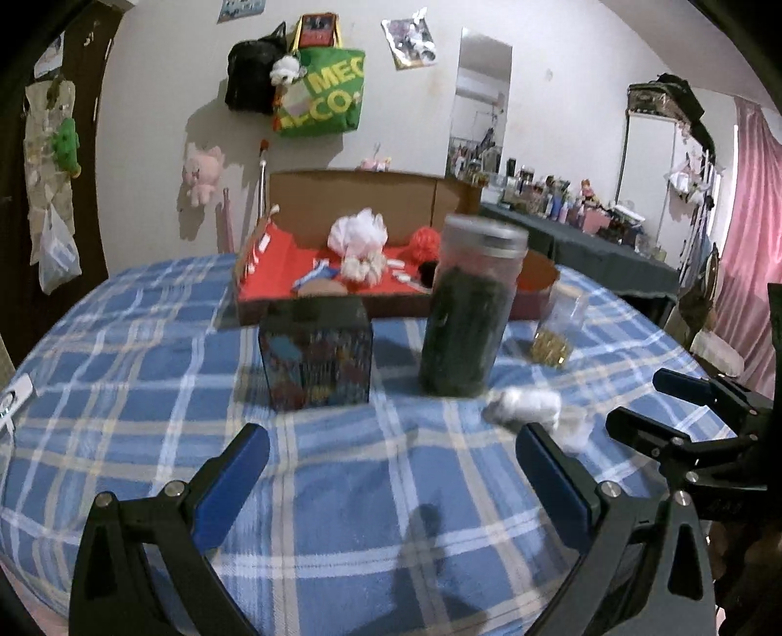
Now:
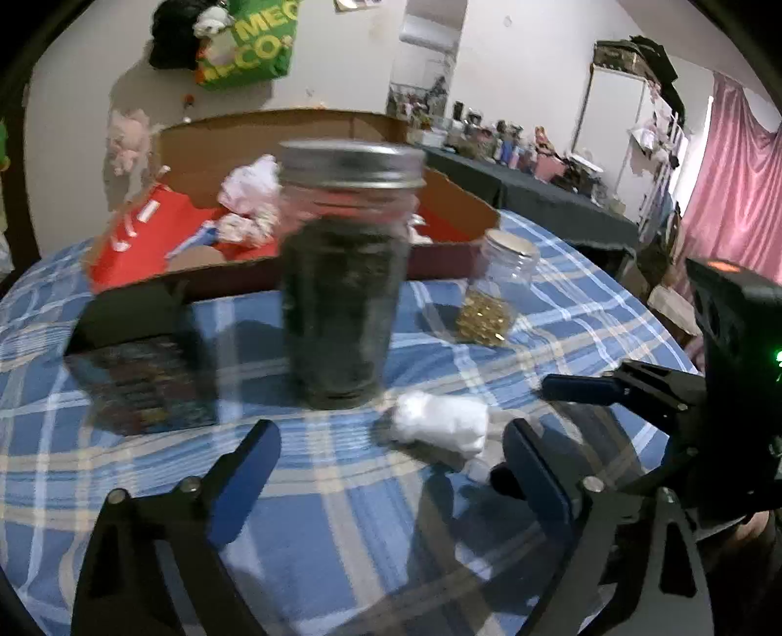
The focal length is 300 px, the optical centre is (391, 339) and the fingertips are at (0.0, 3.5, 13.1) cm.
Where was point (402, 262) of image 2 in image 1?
[510, 303]
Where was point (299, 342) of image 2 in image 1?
[442, 350]
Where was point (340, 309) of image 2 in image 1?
[473, 329]
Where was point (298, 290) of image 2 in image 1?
[451, 313]
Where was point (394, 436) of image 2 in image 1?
[500, 414]
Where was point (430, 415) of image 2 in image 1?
[524, 399]
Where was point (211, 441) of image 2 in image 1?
[374, 412]
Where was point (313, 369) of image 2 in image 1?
[446, 370]
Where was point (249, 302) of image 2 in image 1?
[383, 324]
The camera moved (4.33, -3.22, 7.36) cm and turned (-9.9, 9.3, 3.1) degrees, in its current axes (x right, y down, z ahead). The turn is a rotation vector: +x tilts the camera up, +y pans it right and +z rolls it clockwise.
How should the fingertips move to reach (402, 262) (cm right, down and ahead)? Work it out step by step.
In image 1: (510, 303)
Lens distortion: too large to triangulate
Estimated depth ~ 11.9 cm
Right of the camera = (x - centre x) * depth / focal length = (402 - 391) * 11.9 / 300 = 0.4 cm
Down from the camera = (y - centre y) * depth / focal length = (262 - 339) * 11.9 / 300 = -3.1 cm
From the fingertips = (right, down, depth) - fingertips = (0.4, -3.1, 11.9) - (0.0, 3.5, 13.1) = (0.4, -6.6, -1.2) cm
If I closed now, would that point be between the fingertips? no
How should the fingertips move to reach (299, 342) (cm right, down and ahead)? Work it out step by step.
In image 1: (442, 350)
Lens distortion: small
Corrected for the turn = (442, 350) rotated by (9.9, -9.3, -3.1) degrees = (392, 297)
Shift in x = 392 - 299 = 93 px
Pixels from centre = 392 - 391 = 1 px
Depth = (focal length * move right - pixels from centre * move ahead) / shift = (300 * 4.33 - 1 * 7.36) / 93 = (1299 - 7.36) / 93 = 1291.64 / 93 = 13.9 cm
Right of the camera = (x - centre x) * depth / focal length = (299 - 391) * 13.9 / 300 = -4.3 cm
Down from the camera = (y - centre y) * depth / focal length = (342 - 339) * 13.9 / 300 = 0.1 cm
From the fingertips = (right, down, depth) - fingertips = (-4.3, 0.1, 13.9) - (0.0, 3.5, 13.1) = (-4.3, -3.4, 0.8) cm
If I closed now, would that point be between the fingertips? no
